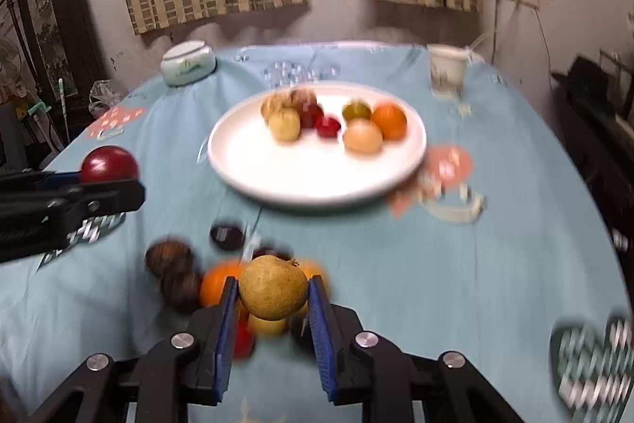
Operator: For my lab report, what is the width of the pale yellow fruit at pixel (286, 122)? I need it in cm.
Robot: 4 centimetres, roughly.
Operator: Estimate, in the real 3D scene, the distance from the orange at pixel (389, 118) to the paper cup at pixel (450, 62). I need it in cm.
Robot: Roughly 19 centimetres in a straight line.
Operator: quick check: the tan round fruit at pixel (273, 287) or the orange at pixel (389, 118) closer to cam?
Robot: Looks like the tan round fruit.
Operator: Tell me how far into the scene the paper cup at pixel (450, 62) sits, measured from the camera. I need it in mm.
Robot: It's about 351 millimetres away.
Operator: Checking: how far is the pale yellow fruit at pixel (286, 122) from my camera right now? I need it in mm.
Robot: It's 334 millimetres away.
